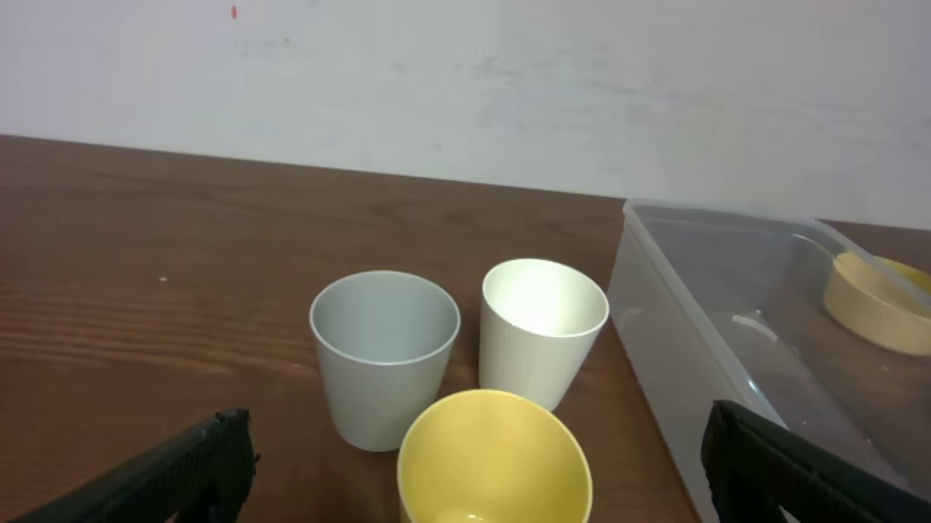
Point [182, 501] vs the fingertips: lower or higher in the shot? lower
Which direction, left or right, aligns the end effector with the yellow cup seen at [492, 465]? right
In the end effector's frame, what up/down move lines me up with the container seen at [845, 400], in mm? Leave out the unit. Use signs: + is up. -172
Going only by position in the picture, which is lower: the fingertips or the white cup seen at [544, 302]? the fingertips
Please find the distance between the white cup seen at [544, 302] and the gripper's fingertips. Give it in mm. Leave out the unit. 232
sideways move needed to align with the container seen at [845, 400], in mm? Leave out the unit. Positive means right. 279
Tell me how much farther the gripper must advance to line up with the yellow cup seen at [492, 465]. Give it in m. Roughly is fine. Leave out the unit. 0.09
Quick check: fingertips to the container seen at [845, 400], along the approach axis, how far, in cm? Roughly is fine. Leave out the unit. 20
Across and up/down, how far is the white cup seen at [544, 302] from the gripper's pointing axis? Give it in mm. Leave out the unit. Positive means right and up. 51, -94
